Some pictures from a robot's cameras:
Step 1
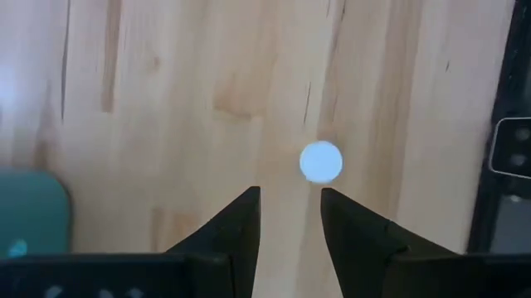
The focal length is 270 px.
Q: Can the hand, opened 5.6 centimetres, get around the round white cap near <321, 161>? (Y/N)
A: Y.
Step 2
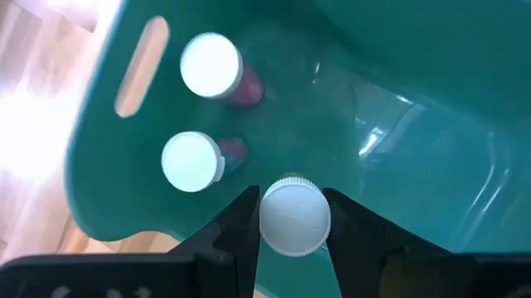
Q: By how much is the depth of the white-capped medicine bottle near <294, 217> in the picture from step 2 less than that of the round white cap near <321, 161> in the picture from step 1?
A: 7.2 centimetres.
